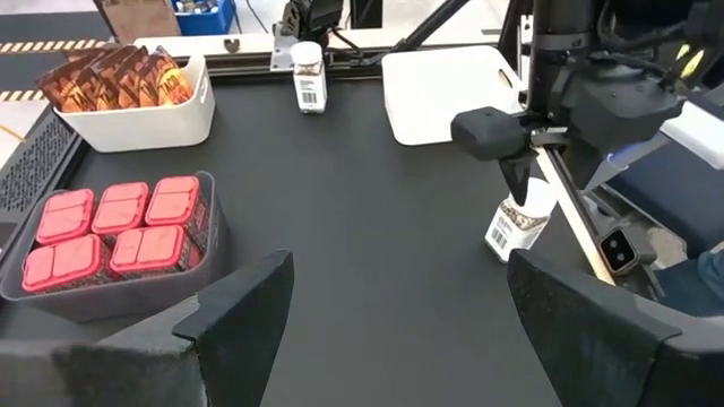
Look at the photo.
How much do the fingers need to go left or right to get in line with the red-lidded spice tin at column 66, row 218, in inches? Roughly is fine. left: 13 inches
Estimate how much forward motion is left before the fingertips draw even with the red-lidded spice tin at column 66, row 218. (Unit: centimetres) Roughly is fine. 26 centimetres
